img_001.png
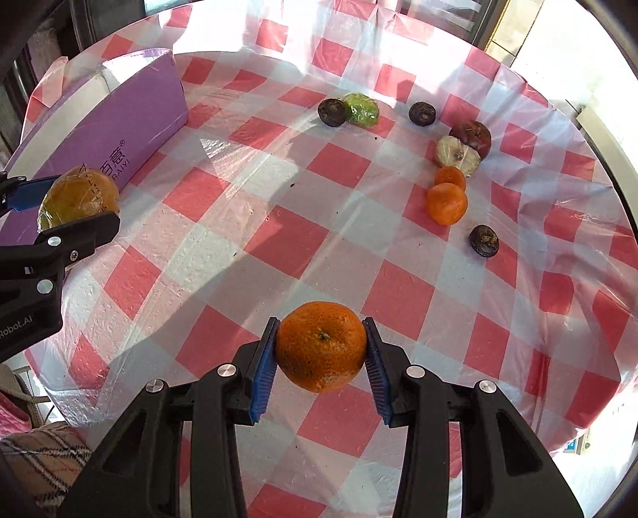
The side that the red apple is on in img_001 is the right.
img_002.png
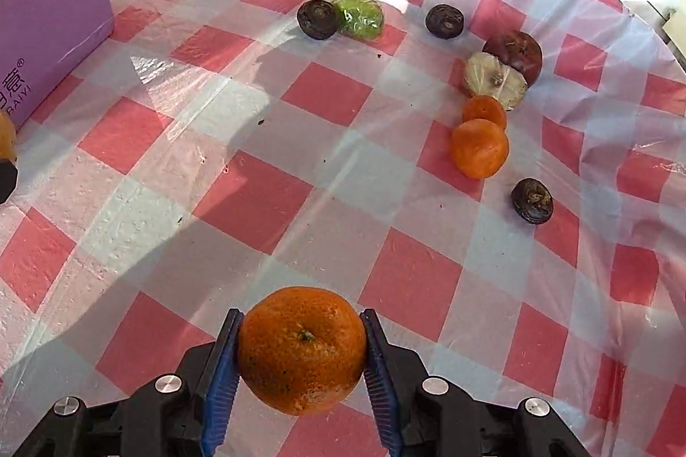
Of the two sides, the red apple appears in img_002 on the right.
